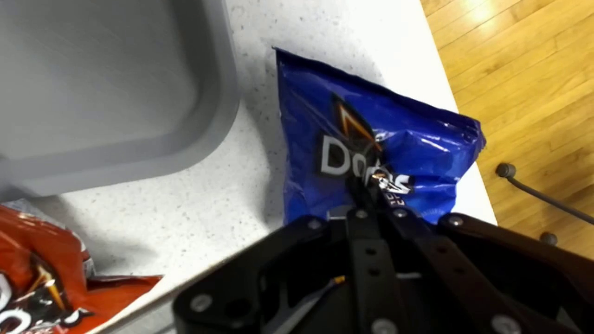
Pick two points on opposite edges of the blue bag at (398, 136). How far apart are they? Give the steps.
Actual size ≈ 9.3 cm
Endpoints: (285, 136), (483, 136)
Size in the image = 483 − 285 = 198 px
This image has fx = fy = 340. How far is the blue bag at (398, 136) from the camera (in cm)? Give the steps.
Depth = focal length × actual size / size in the image = 340 × 9.3 / 198 = 16.0 cm
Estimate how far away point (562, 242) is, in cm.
159.7
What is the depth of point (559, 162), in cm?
136.4
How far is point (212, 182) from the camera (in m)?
0.227
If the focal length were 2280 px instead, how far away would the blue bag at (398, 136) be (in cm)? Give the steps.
Depth = focal length × actual size / size in the image = 2280 × 9.3 / 198 = 107.1 cm
